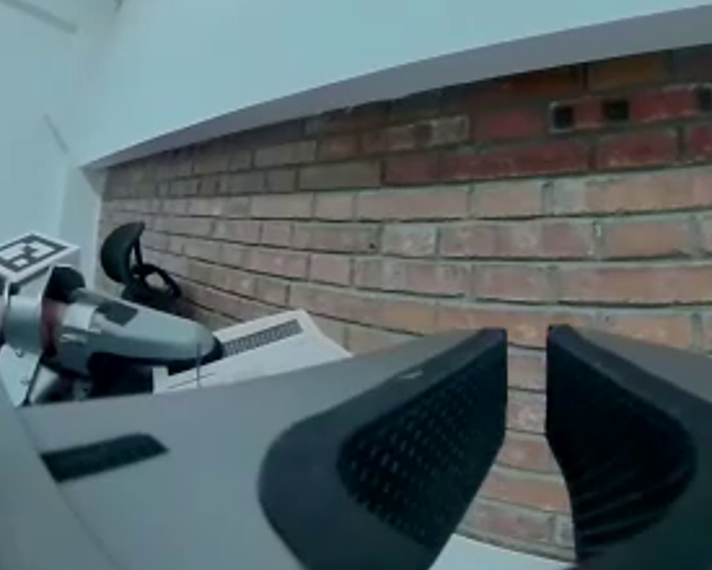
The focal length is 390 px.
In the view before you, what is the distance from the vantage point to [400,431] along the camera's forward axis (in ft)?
0.27

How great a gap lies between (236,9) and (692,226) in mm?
1052

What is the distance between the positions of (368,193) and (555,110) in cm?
37.3

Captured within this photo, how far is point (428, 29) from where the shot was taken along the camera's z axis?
444 millimetres

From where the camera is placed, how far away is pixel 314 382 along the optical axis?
0.09 metres

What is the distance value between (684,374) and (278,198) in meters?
0.92

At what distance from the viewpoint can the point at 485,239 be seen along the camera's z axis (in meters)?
0.56

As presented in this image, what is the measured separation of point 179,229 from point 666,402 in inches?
56.50

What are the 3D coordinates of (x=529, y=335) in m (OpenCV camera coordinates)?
(0.227, 0.080, 0.520)

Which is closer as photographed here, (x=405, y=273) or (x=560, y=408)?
(x=560, y=408)

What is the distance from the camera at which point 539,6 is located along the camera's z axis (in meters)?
0.33

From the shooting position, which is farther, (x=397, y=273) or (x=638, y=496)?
(x=397, y=273)

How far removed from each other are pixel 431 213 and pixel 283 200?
0.41m

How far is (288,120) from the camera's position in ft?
3.00

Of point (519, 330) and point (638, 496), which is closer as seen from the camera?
point (638, 496)

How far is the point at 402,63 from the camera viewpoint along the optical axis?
48.2 cm

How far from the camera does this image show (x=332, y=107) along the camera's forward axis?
713 mm

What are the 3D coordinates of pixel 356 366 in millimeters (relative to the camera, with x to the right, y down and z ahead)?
(0, 19, 101)

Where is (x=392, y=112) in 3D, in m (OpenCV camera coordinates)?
(0.051, -0.307, 0.683)

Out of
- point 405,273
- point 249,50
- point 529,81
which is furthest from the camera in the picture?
point 249,50

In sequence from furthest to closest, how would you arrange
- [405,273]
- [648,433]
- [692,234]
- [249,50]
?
[249,50] → [405,273] → [692,234] → [648,433]

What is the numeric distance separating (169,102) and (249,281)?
559 mm

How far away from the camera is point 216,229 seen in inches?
45.42
